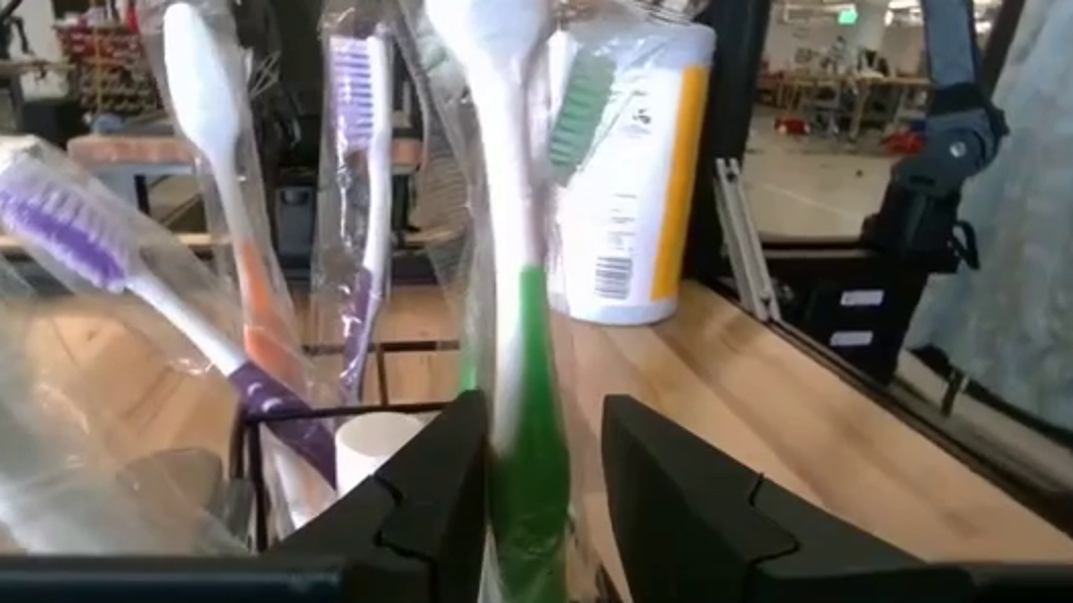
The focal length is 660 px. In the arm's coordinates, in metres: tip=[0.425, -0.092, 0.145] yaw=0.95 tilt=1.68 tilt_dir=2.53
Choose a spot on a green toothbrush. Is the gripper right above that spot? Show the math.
Green toothbrush: pixel (519, 386)
Where the gripper would land: (546, 432)
Offset right in the picture ≈ -0.006 m
Offset up in the picture ≈ -0.007 m, after correcting for the viewing angle (in raw pixels, the point is above the landing spot)
Picture right, in the arm's axes = (cos(yaw), sin(yaw)) = (cos(0.95), sin(0.95)) = (0.582, 0.813)
Picture up, in the arm's axes = (-sin(yaw), cos(yaw)) = (-0.813, 0.582)
Move = offset right · picture right + offset up · picture up = -0.006 · (0.582, 0.813) + (-0.007) · (-0.813, 0.582) = (0.002, -0.009) m
Target = tip + move = (0.425, -0.092) + (0.002, -0.009) = (0.427, -0.101) m
Length of the move = √(0.002² + (-0.009)²) = 0.009 m
Lined up (within 0.02 m)? 0.009 < 0.02, so yes
